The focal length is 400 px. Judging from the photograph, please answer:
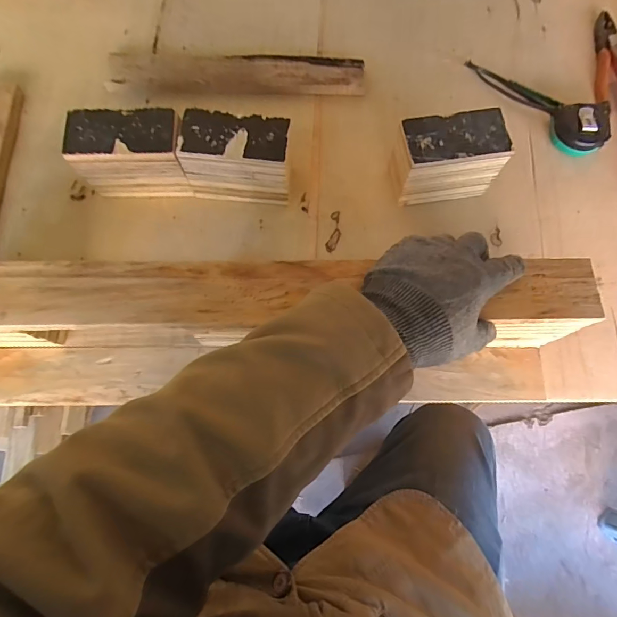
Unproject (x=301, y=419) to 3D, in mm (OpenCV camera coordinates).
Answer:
(-4, 67, 238)

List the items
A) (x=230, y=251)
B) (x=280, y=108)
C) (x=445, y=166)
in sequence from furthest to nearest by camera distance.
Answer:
1. (x=280, y=108)
2. (x=230, y=251)
3. (x=445, y=166)

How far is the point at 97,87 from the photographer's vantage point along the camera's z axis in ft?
1.819

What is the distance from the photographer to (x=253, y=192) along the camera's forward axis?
0.489 meters

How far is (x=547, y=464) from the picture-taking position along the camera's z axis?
975 mm

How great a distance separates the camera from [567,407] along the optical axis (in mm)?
1005

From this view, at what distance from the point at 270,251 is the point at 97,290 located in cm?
20.0

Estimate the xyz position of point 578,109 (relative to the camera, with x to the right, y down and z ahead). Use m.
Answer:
(0.352, -0.258, 0.509)

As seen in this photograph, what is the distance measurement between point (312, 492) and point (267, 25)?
0.948 metres

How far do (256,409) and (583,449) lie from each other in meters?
1.086

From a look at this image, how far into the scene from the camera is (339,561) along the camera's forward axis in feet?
1.222

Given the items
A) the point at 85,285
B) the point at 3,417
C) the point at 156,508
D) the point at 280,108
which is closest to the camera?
the point at 156,508

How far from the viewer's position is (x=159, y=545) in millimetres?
196

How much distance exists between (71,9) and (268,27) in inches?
11.25

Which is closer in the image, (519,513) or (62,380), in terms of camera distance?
(62,380)

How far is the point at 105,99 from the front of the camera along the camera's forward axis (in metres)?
0.549

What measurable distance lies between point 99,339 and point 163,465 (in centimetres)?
29.0

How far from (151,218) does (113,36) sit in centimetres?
29.1

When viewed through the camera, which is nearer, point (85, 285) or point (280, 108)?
point (85, 285)

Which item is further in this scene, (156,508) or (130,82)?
(130,82)

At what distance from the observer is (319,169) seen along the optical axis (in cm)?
52.7

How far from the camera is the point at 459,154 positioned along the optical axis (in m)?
0.430

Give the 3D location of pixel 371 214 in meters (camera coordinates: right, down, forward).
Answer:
(0.081, -0.120, 0.508)
